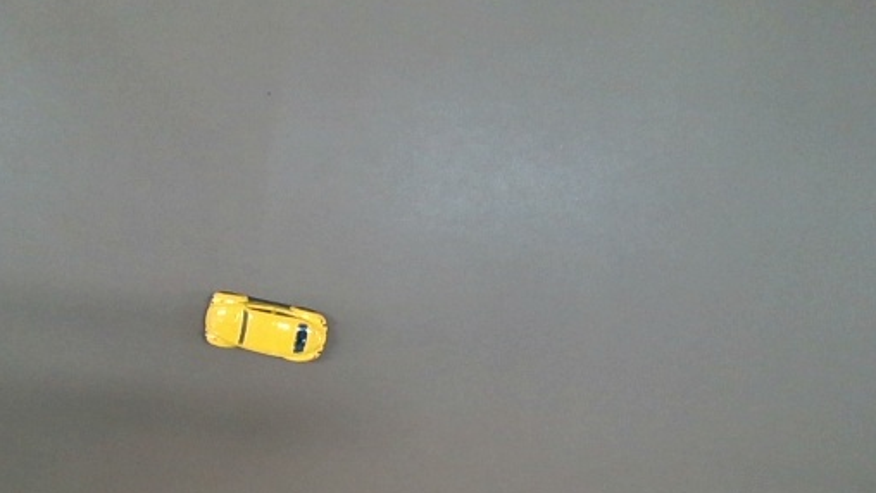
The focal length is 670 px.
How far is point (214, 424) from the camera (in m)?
0.612
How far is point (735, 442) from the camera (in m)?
0.603
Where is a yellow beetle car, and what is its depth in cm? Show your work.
Position in the image: (264, 326)
Endpoints: (205, 315), (327, 340)
Size in pixels = √((327 - 205)² + (340 - 315)²) = 125 px
Actual size ≈ 10.5 cm
Distance from the camera = focal length × actual size / size in pixels = 670 × 10.5 / 125 = 56.3 cm
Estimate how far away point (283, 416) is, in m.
0.609
